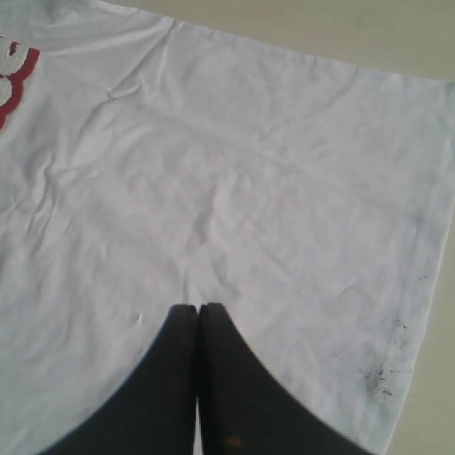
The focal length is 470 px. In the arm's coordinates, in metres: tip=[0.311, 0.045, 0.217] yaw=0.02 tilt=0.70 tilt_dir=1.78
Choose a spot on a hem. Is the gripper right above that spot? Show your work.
Hem: pixel (438, 222)
Where the gripper would land: (240, 358)
Offset right in the image ~ 0.155 m
Offset up in the image ~ 0.103 m
Image right, in the arm's axes = (cos(yaw), sin(yaw)) = (cos(0.02), sin(0.02)) = (1.000, 0.020)
Image up, in the arm's axes = (-sin(yaw), cos(yaw)) = (-0.020, 1.000)
Move = offset right * image right + offset up * image up = 0.155 * (1.000, 0.020) + 0.103 * (-0.020, 1.000) = (0.153, 0.106) m
New position = tip + move = (0.311, 0.045) + (0.153, 0.106) = (0.464, 0.151) m
Distance to move = sqrt(0.153**2 + 0.106**2) = 0.186 m
Lined up (within 0.02 m)? 0.186 >= 0.02, so no
